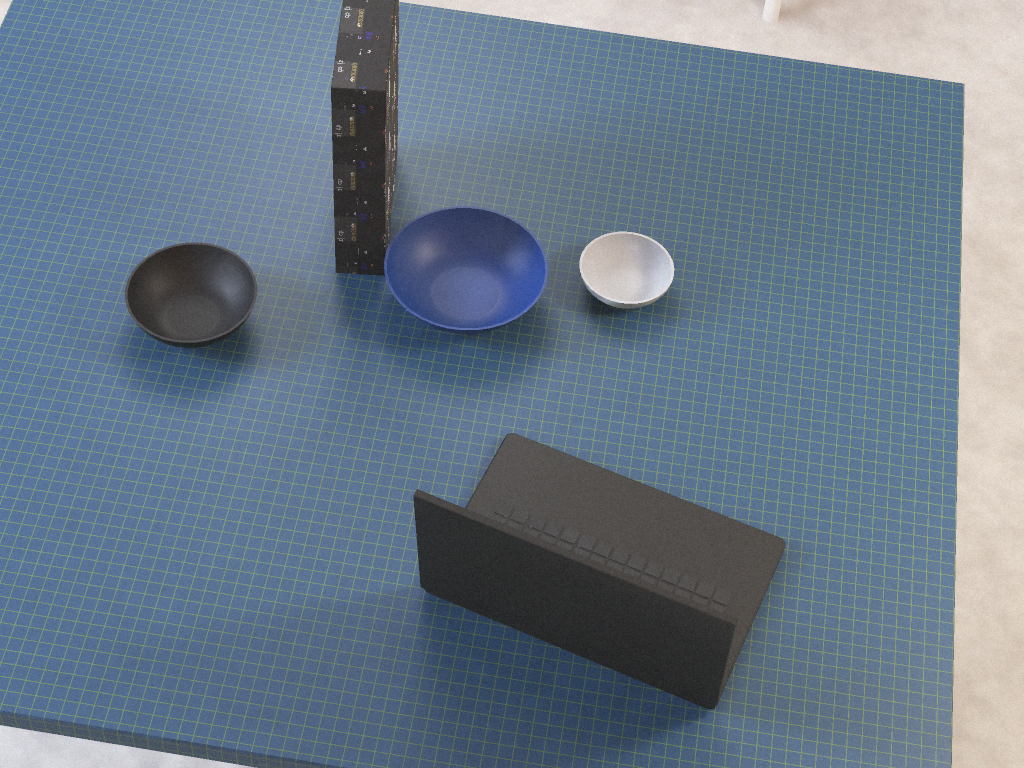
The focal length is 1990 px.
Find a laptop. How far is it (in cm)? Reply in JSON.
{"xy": [589, 590], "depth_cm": 187.7}
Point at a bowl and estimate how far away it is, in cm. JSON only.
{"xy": [626, 269], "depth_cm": 232.9}
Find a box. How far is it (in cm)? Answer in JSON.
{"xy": [364, 133], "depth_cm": 212.4}
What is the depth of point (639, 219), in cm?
238.4
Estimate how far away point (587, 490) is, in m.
2.12
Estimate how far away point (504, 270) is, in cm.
231.2
